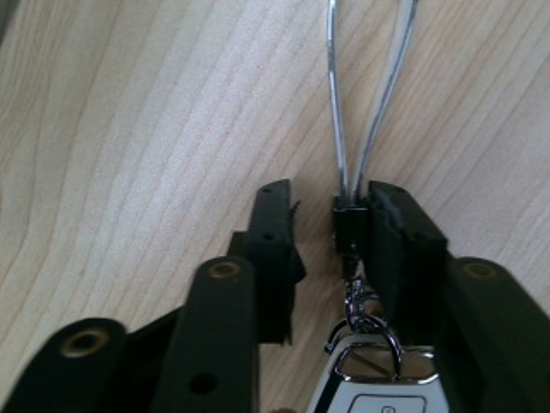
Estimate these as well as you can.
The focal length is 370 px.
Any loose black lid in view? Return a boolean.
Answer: false
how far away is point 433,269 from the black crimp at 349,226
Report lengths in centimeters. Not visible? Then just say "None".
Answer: I get 2.6 centimeters.
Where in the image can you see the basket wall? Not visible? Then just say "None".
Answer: None
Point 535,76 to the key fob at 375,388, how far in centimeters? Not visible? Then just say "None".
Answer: About 9.2 centimeters.
